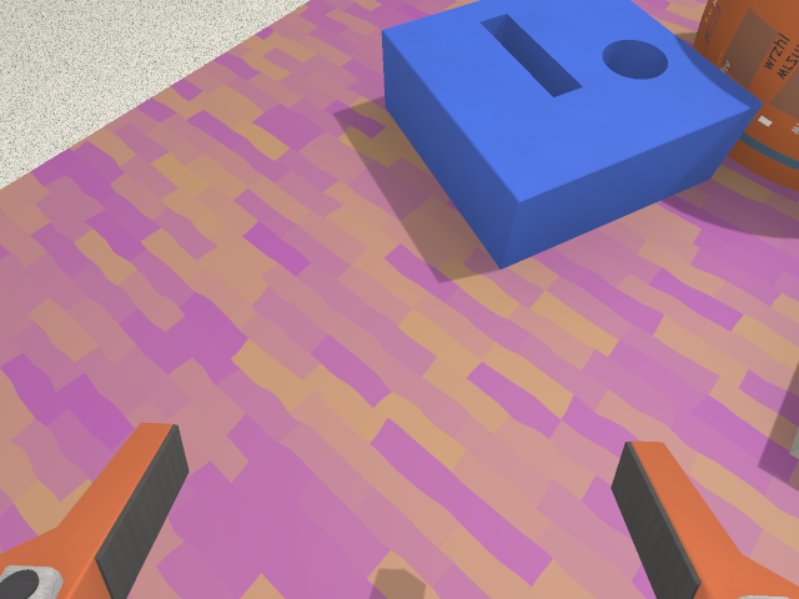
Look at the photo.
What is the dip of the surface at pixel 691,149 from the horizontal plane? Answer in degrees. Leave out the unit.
90
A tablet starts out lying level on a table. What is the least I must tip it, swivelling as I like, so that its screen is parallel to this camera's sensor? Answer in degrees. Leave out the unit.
31
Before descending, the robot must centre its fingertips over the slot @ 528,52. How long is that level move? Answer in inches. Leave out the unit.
6.8
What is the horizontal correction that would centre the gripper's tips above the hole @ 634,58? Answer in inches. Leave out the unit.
7.3
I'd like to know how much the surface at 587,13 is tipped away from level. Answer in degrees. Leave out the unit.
0
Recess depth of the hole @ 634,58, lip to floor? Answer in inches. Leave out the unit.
0.5
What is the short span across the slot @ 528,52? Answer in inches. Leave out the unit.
0.5
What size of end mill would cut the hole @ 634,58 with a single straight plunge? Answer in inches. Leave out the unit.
1.0
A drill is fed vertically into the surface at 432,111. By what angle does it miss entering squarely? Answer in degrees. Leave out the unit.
90
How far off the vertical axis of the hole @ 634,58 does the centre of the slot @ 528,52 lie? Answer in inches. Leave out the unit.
1.6
